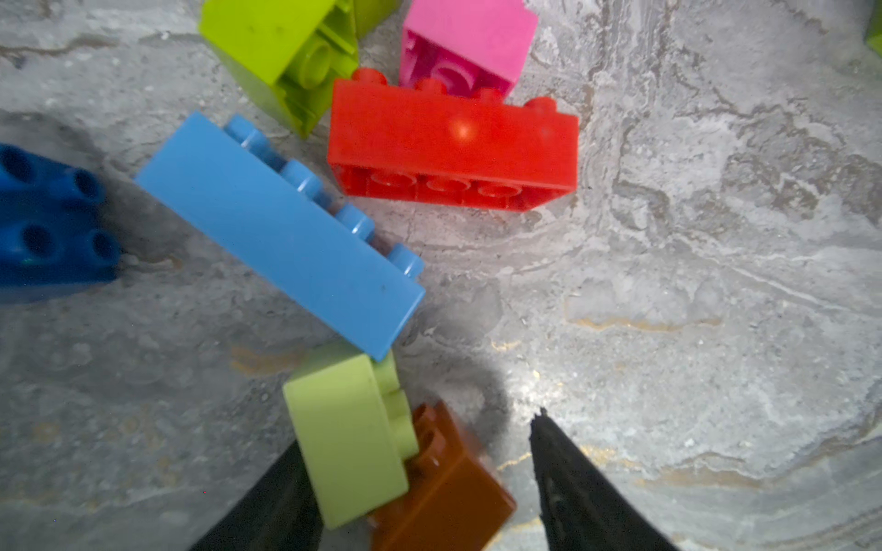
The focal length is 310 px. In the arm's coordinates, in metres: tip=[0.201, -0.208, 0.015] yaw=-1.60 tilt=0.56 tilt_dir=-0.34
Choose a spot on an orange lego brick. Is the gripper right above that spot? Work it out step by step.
Orange lego brick: pixel (455, 508)
Spot straight below the gripper: (434, 434)
Error right in the picture ≈ 0.000 m
Error up in the picture ≈ -0.006 m
Picture right, in the arm's axes = (cos(yaw), sin(yaw)) = (cos(-1.60), sin(-1.60)) = (-0.029, -1.000)
Picture up, in the arm's axes = (-sin(yaw), cos(yaw)) = (1.000, -0.029)
Move = error right × picture right + error up × picture up = 0.000 × (-0.029, -1.000) + (-0.006) × (1.000, -0.029) = (-0.006, 0.000) m
Goal = tip + move = (0.201, -0.208) + (-0.006, 0.000) = (0.195, -0.208) m
Length of the move = √((-0.006)² + 0.000²) = 0.006 m
Lined up (within 0.02 m)? 0.006 < 0.02, so yes
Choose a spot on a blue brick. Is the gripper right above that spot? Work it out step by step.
Blue brick: pixel (255, 203)
Spot straight below the gripper: (434, 434)
Error right in the picture ≈ -0.045 m
Error up in the picture ≈ 0.061 m
Picture right, in the arm's axes = (cos(yaw), sin(yaw)) = (cos(-1.60), sin(-1.60)) = (-0.029, -1.000)
Picture up, in the arm's axes = (-sin(yaw), cos(yaw)) = (1.000, -0.029)
Move = error right × picture right + error up × picture up = -0.045 × (-0.029, -1.000) + 0.061 × (1.000, -0.029) = (0.062, 0.043) m
Goal = tip + move = (0.201, -0.208) + (0.062, 0.043) = (0.263, -0.165) m
Length of the move = √(0.062² + 0.043²) = 0.075 m
Lined up (within 0.02 m)? 0.075 ≥ 0.02, so no
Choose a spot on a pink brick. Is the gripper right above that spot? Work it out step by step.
Pink brick: pixel (466, 41)
Spot straight below the gripper: (434, 434)
Error right in the picture ≈ 0.004 m
Error up in the picture ≈ 0.101 m
Picture right, in the arm's axes = (cos(yaw), sin(yaw)) = (cos(-1.60), sin(-1.60)) = (-0.029, -1.000)
Picture up, in the arm's axes = (-sin(yaw), cos(yaw)) = (1.000, -0.029)
Move = error right × picture right + error up × picture up = 0.004 × (-0.029, -1.000) + 0.101 × (1.000, -0.029) = (0.101, -0.007) m
Goal = tip + move = (0.201, -0.208) + (0.101, -0.007) = (0.302, -0.215) m
Length of the move = √(0.101² + (-0.007)²) = 0.101 m
Lined up (within 0.02 m)? 0.101 ≥ 0.02, so no
